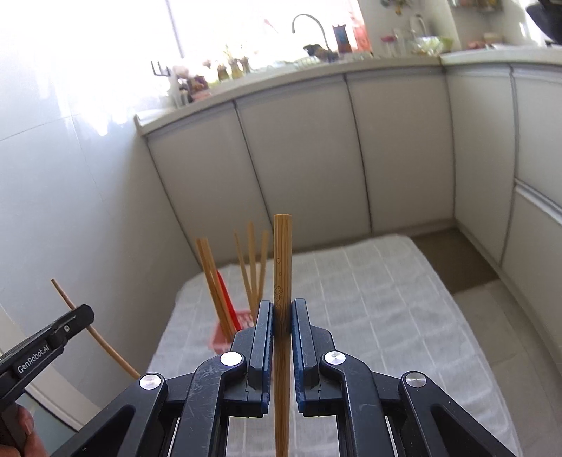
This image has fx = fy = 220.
how far away is pixel (237, 383) from the camera in this shot
In inches, please.
=> roughly 2.7 inches
Is pixel (308, 36) nearer to the camera than pixel (158, 246), or the other way round?
=> pixel (158, 246)
Check whether the distance from the camera to pixel (157, 142) exceeds 70 inches.
=> no
How far is pixel (308, 36) located from pixel (237, 76)? In inches, please.
=> roughly 18.9 inches
